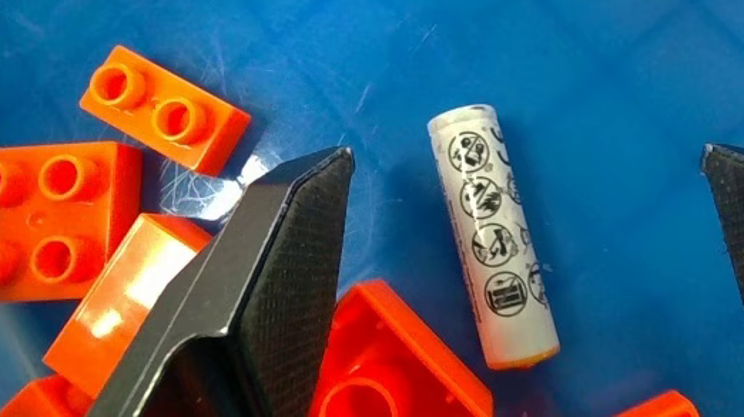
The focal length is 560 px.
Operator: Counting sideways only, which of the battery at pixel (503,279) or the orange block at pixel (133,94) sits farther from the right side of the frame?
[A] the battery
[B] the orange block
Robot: [B] the orange block
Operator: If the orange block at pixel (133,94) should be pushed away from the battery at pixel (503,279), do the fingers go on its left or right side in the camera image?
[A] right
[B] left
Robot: [A] right
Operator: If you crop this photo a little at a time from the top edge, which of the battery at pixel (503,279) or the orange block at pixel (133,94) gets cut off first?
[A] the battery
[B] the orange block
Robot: [B] the orange block
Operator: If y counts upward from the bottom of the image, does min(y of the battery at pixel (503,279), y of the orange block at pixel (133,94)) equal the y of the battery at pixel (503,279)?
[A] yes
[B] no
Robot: [A] yes
